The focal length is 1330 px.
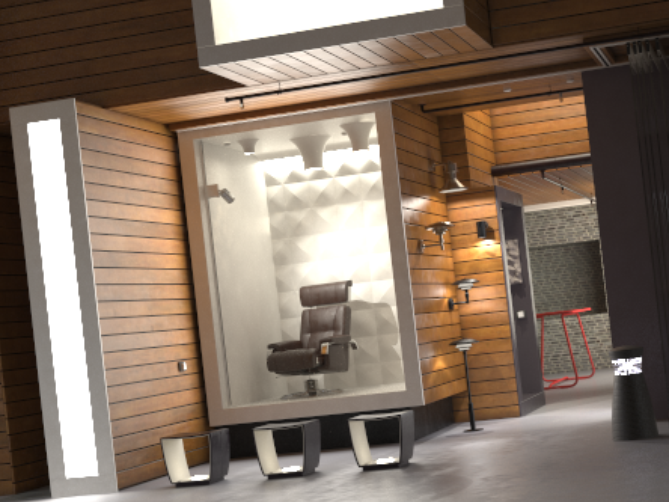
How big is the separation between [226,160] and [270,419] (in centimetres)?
260

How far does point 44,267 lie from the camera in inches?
425

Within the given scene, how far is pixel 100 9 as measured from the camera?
442 inches

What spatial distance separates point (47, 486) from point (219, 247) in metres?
2.61

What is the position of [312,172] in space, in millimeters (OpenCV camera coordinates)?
(-213, -795, 13733)

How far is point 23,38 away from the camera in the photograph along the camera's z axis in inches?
451

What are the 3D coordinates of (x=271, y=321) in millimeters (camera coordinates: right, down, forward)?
(-622, 716, 13584)

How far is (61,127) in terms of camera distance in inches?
424

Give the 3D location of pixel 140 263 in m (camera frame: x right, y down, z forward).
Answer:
(-1.61, 0.11, 11.45)

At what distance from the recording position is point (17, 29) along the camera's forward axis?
451 inches

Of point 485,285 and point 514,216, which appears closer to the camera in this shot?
point 485,285

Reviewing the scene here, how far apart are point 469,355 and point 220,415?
2.62 m

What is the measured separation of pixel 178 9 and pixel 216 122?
4.43 ft

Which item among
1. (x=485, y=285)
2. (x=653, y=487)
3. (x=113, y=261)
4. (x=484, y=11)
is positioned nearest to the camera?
(x=653, y=487)

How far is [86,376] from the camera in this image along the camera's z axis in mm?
10660

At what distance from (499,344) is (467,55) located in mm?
3743

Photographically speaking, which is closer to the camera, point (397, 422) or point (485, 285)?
point (397, 422)

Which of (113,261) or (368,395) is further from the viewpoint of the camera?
(368,395)

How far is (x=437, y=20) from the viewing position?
936cm

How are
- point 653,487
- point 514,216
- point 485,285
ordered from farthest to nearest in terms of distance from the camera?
point 514,216
point 485,285
point 653,487

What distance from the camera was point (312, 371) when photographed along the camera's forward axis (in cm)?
1308

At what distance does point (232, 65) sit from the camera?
9.96 m

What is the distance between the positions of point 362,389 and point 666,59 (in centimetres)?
431
